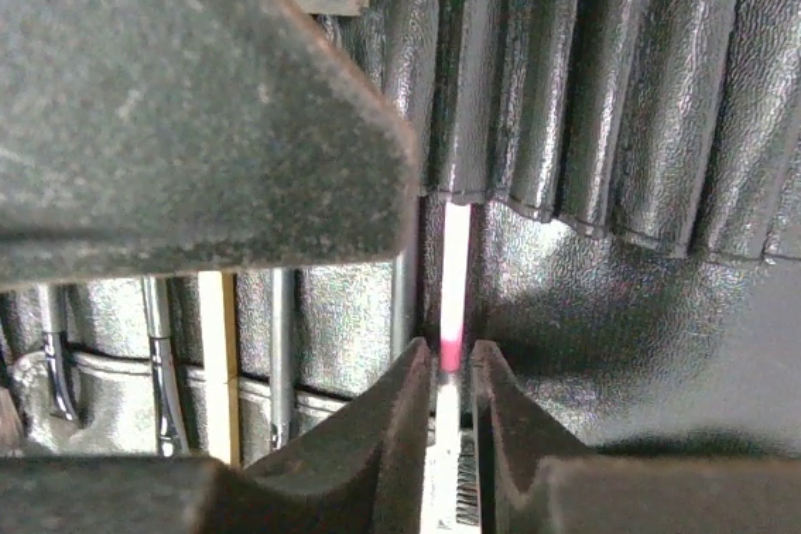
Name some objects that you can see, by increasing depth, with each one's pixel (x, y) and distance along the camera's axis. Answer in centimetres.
1. black metal tool: [281, 280]; 15.3 cm
2. yellow wooden stick: [216, 291]; 15.7 cm
3. black metal tool: [51, 298]; 16.5 cm
4. black metal tool: [171, 434]; 17.5 cm

